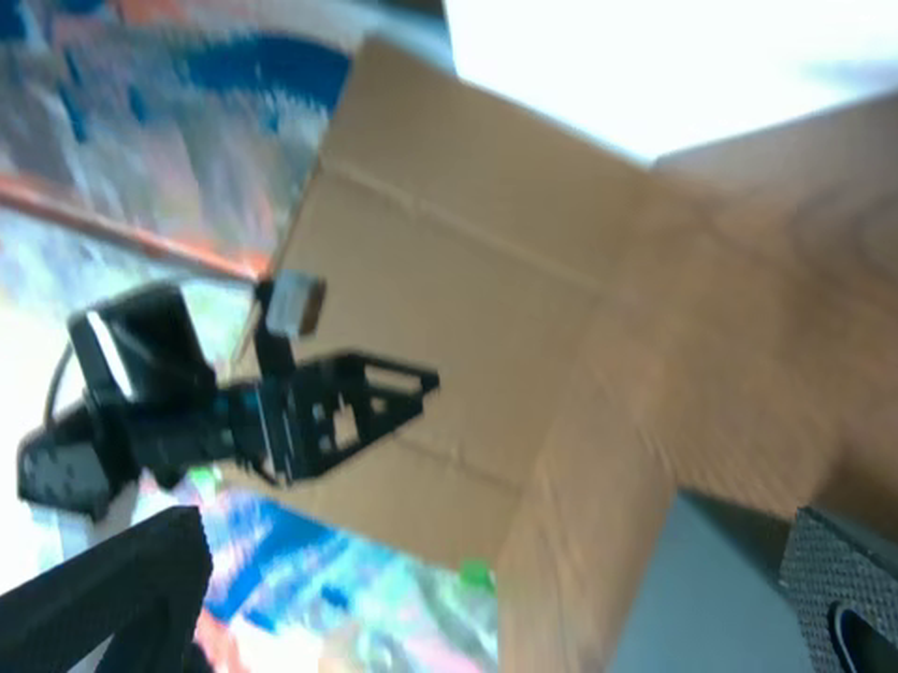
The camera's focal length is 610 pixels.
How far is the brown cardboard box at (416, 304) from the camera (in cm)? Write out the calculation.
Actual size: about 52.0 cm
Endpoints: (282, 252), (568, 363)
Size in the image = sqrt((568 - 282)^2 + (363 - 252)^2) = 307 px
Depth = focal length * actual size / size in the image = 610 * 52.0 / 307 = 103.3 cm
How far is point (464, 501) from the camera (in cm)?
111.2
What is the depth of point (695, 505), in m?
0.346
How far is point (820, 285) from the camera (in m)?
0.435
